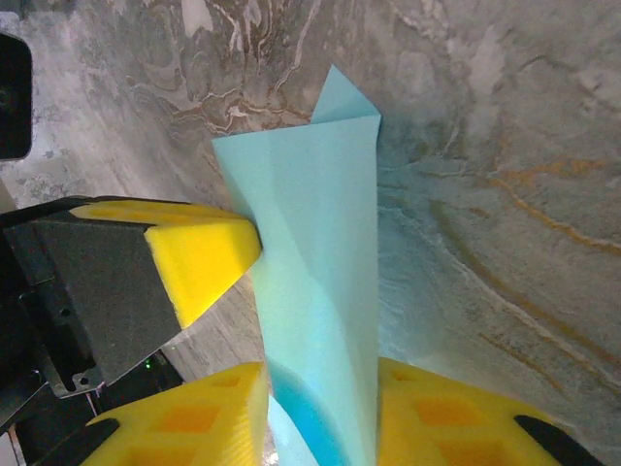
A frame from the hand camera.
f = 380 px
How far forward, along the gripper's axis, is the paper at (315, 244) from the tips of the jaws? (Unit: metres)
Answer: About 0.028 m along the axis.
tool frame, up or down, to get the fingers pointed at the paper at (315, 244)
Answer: You'd move up.
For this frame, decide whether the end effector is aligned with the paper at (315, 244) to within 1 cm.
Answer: Nope.
